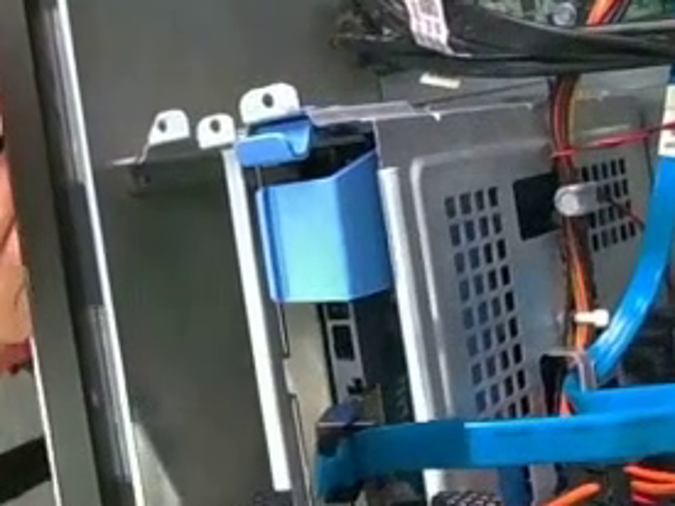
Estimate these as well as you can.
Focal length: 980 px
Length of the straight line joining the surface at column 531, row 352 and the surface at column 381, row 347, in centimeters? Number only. 5.1
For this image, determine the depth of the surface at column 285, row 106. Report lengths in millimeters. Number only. 208
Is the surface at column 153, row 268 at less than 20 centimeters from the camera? Nope
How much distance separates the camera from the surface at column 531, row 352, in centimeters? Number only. 25.1
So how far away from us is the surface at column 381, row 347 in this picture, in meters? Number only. 0.218
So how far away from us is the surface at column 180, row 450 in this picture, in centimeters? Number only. 26.6
